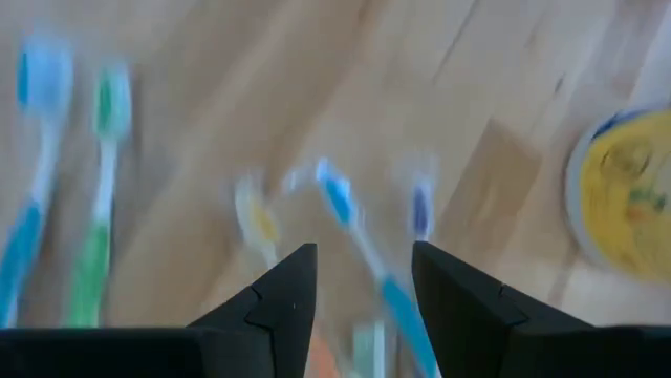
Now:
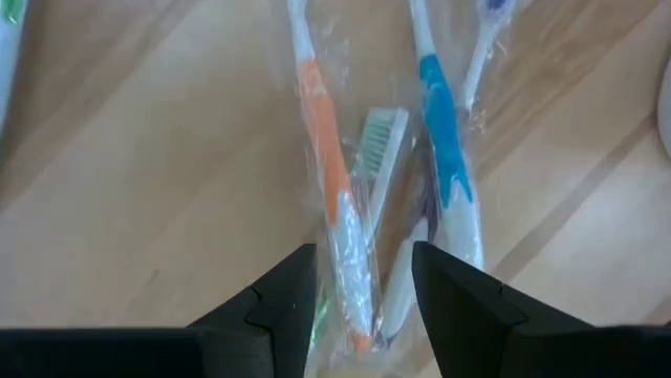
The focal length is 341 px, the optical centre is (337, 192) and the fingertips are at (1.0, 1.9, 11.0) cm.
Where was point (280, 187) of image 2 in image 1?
out of view
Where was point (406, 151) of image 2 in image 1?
[390, 354]
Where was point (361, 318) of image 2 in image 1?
out of view
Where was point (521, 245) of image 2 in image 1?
out of view
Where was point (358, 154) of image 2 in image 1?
[353, 370]
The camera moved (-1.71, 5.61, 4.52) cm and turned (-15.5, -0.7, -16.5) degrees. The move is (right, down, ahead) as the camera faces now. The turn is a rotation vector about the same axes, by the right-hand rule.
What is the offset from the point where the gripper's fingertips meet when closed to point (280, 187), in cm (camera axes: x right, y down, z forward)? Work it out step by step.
In image 1: out of view, so can't triangulate
Depth ~ 13.8 cm
Right of the camera = (x - centre x) * depth / focal length = (280 - 337) * 13.8 / 341 = -2.3 cm
Down from the camera = (y - centre y) * depth / focal length = (187 - 192) * 13.8 / 341 = -0.2 cm
Offset = (right, down, depth) - fingertips = (-2.3, -0.2, 13.8) - (1.0, 1.9, 11.0) = (-3.3, -2.1, 2.8) cm
Between the fingers? no
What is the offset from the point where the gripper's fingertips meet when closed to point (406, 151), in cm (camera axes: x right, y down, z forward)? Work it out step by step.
In image 1: (390, 354)
Lens distortion: small
Without the rotation = (390, 354) rotated by (15.5, 0.7, 16.5) degrees = (358, 261)
Parallax in y = 261 - 151 = 110 px
Pixels from centre = 261 - 192 = 69 px
Depth = (focal length * move down - pixels from centre * move ahead) / parallax = (341 * 5.61 - 69 * 4.52) / 110 = (1913.01 - 311.88) / 110 = 1601.13 / 110 = 14.6 cm
Right of the camera = (x - centre x) * depth / focal length = (406 - 337) * 14.6 / 341 = 3.0 cm
Down from the camera = (y - centre y) * depth / focal length = (151 - 192) * 14.6 / 341 = -1.8 cm
Offset = (right, down, depth) - fingertips = (3.0, -1.8, 14.6) - (1.0, 1.9, 11.0) = (2.0, -3.7, 3.6) cm
Between the fingers? no
